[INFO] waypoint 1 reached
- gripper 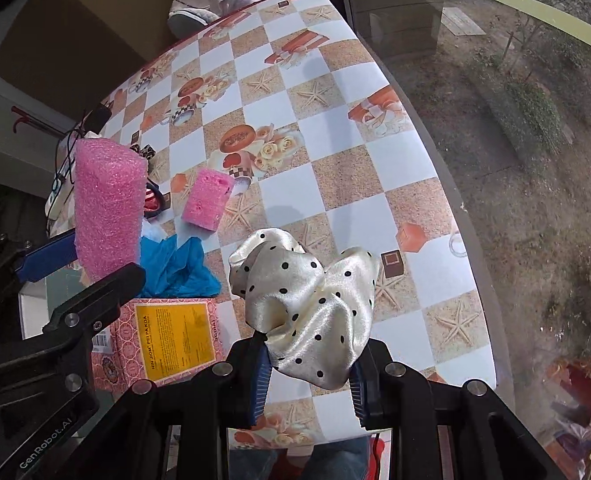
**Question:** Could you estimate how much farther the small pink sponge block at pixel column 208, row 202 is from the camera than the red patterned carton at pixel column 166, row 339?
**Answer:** around 9.7 cm

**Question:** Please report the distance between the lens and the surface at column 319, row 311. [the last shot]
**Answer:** around 8.9 cm

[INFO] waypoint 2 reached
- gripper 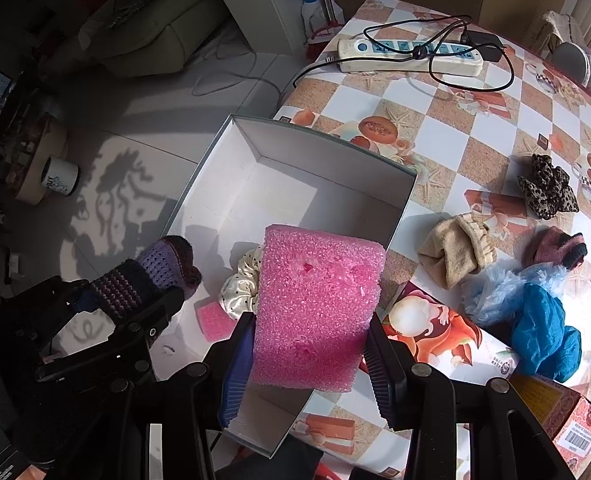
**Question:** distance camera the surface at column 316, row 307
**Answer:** around 10.5 cm

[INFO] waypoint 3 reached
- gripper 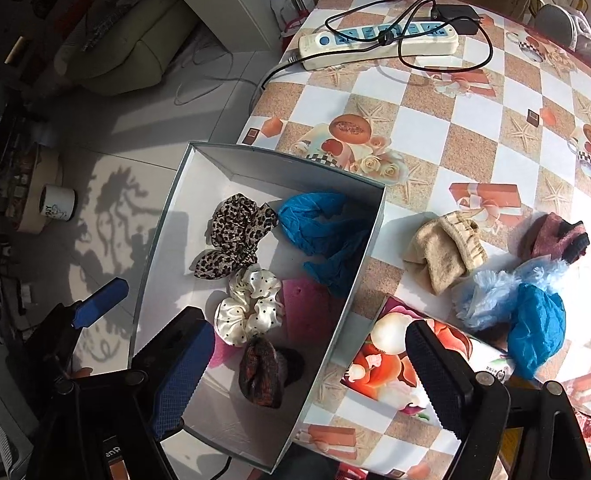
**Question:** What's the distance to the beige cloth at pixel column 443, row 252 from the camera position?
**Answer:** around 22.7 cm

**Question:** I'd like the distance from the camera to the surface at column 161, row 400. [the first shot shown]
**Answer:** around 6.5 cm

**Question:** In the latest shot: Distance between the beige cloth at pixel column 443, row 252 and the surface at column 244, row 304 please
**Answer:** around 21.7 cm

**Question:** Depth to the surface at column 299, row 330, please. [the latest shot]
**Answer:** around 27.4 cm

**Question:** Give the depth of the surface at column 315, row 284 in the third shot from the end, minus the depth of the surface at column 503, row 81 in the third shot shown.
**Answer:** -14.6 cm

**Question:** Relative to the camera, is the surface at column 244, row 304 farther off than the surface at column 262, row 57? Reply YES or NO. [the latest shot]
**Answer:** NO

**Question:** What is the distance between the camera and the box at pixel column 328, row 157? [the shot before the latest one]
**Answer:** around 26.5 cm

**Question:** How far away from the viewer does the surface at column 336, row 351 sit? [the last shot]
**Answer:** around 28.2 cm

